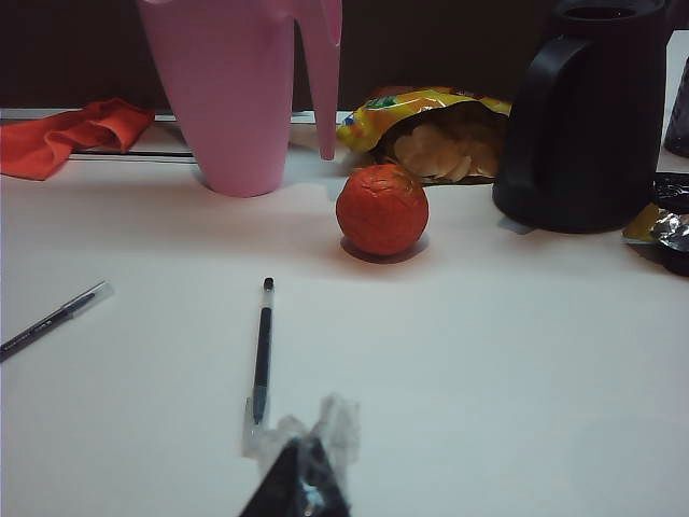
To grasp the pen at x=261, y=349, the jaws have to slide left.
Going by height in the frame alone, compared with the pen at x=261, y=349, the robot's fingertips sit lower.
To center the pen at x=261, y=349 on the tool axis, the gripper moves 5.1 centimetres to the left and 13.0 centimetres down.
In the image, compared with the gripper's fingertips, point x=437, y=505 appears lower.
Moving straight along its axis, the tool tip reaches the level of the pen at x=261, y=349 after 17.0 centimetres.
